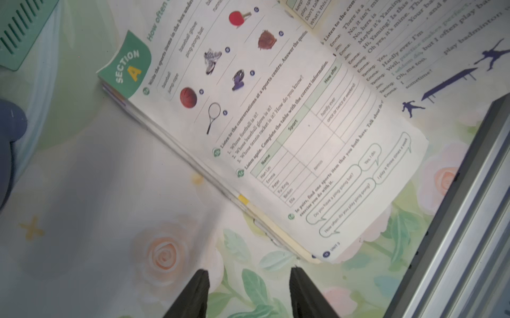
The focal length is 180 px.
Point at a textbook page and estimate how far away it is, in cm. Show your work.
Location: (224, 70)
Opposite edges: (199, 159), (310, 33)
Apparent size = √((310 − 199)² + (159 − 33)²) = 168 px
True size ≈ 14.9 cm
Distance from the camera = focal length × true size ÷ apparent size = 180 × 14.9 ÷ 168 = 16.0 cm
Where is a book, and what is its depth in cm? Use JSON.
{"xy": [289, 94], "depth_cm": 16.0}
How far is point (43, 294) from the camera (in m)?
0.178
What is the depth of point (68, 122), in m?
0.170
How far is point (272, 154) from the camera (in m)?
0.169
